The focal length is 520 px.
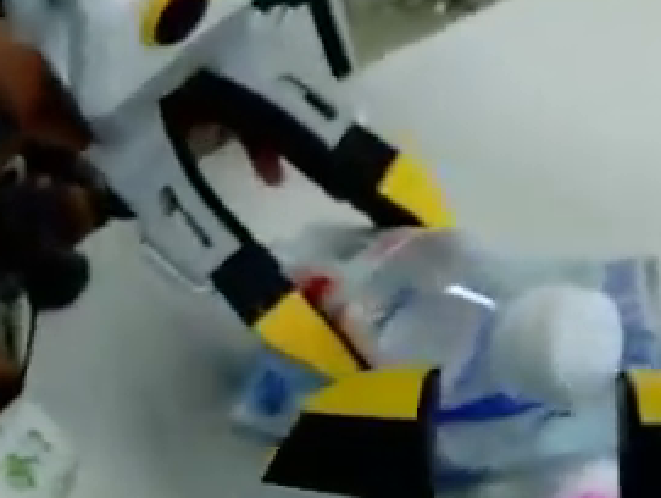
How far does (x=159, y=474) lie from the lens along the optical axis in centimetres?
27.2

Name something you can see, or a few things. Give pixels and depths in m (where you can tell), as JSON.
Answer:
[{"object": "bottle", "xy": [474, 303]}, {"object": "bag", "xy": [628, 294], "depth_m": 0.211}, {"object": "small white pack", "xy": [13, 472]}]

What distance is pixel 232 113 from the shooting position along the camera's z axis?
203 mm

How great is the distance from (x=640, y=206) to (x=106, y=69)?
0.292 m

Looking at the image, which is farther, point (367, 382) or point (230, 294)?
point (230, 294)

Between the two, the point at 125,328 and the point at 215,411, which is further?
the point at 125,328

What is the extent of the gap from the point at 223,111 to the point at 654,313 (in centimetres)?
20.3

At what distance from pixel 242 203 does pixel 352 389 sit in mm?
382

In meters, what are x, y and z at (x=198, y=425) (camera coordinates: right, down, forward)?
(-0.085, 0.105, 0.291)

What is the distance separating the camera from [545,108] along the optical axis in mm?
404

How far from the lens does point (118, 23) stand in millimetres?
128

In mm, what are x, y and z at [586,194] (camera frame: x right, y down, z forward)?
(165, -33, 304)

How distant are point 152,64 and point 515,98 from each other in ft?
1.221

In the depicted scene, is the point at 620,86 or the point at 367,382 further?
the point at 620,86

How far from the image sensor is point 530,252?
0.939 feet

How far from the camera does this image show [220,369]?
318mm

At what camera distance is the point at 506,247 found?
0.300m

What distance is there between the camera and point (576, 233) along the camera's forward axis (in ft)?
0.922
